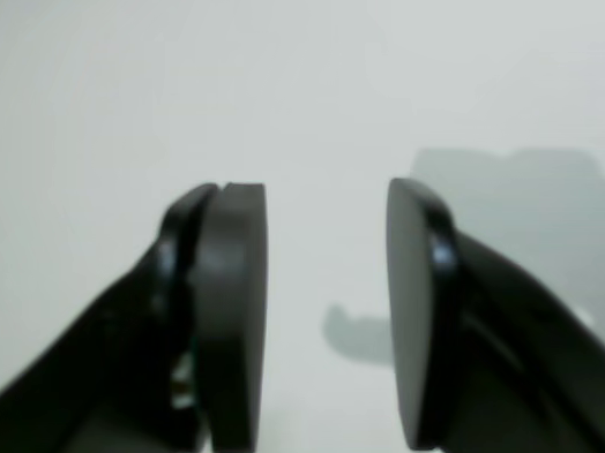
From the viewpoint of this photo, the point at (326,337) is 19.9 cm away.
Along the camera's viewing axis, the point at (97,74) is 25.3 cm out.
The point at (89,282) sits 23.5 cm from the camera.
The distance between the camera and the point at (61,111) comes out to 25.6 cm.
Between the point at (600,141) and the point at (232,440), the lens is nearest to the point at (232,440).
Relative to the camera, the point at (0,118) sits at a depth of 26.8 cm.
